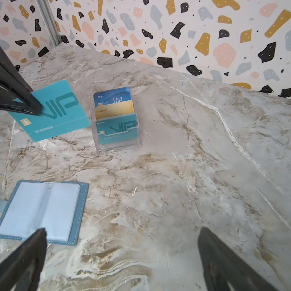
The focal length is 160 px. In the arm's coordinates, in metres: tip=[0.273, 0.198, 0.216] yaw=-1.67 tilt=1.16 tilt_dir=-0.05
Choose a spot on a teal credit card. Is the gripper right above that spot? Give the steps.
Teal credit card: at (55, 111)
Spot straight below the gripper: (135, 267)
Error right in the picture: about -0.073 m
Error up in the picture: about 0.121 m
Picture right, in the arm's axes = (cos(yaw), sin(yaw)) = (cos(-1.67), sin(-1.67)) = (-0.099, -0.995)
Picture up, in the arm's axes = (-sin(yaw), cos(yaw)) = (0.995, -0.099)
Move = error right * picture right + error up * picture up = -0.073 * (-0.099, -0.995) + 0.121 * (0.995, -0.099) = (0.128, 0.061) m
Target = tip + move = (0.273, 0.198) + (0.128, 0.061) = (0.401, 0.259) m
Length of the move = sqrt(0.128^2 + 0.061^2) = 0.142 m
Lined up (within 0.02 m)? 0.142 >= 0.02, so no
